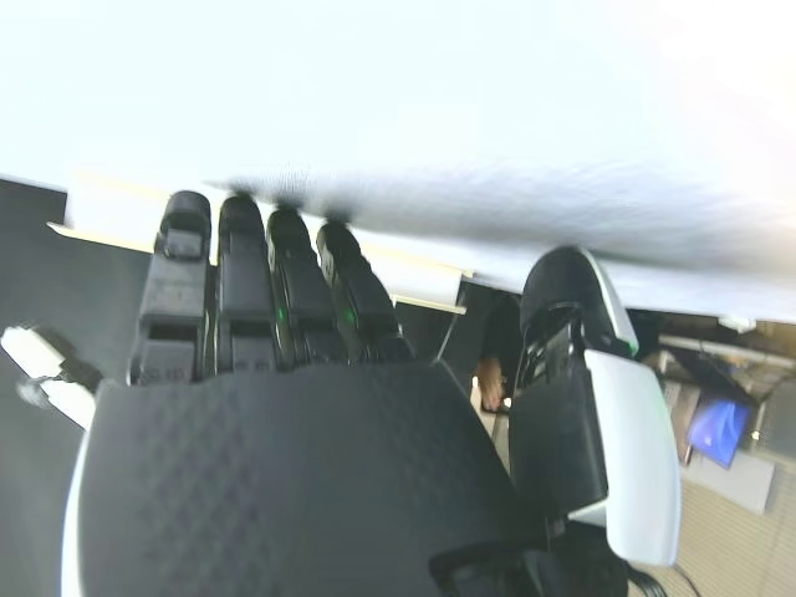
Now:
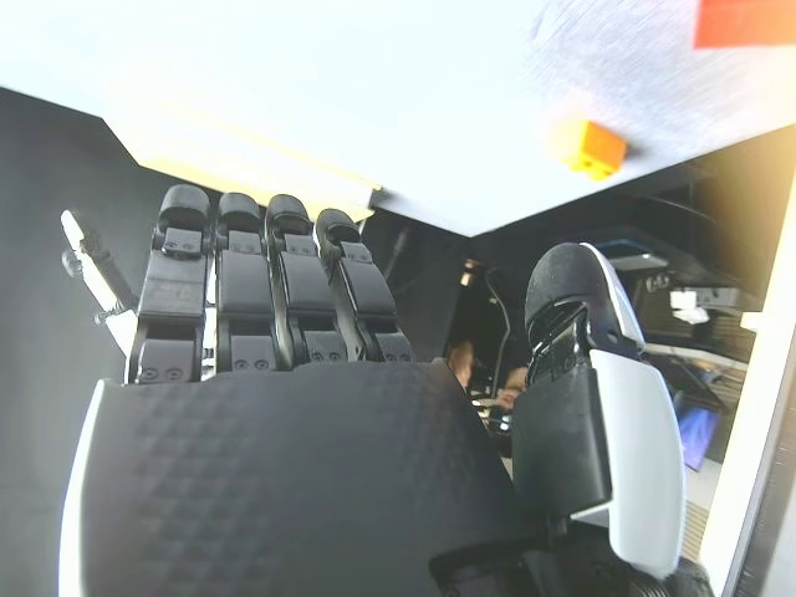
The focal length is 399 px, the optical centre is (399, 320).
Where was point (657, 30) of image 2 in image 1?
out of view
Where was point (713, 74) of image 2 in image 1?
out of view
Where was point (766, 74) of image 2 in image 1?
out of view
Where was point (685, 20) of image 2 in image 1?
out of view
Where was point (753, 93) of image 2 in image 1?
out of view
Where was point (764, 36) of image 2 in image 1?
out of view
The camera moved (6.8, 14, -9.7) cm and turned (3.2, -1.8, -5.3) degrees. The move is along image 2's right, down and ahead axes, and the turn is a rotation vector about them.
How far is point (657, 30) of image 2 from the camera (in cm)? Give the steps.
Same point in image 1: out of view, so can't triangulate
Estimated depth ≈ 14.2 cm
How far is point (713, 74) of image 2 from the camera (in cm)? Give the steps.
Same point in image 1: out of view, so can't triangulate
Estimated depth ≈ 15.3 cm
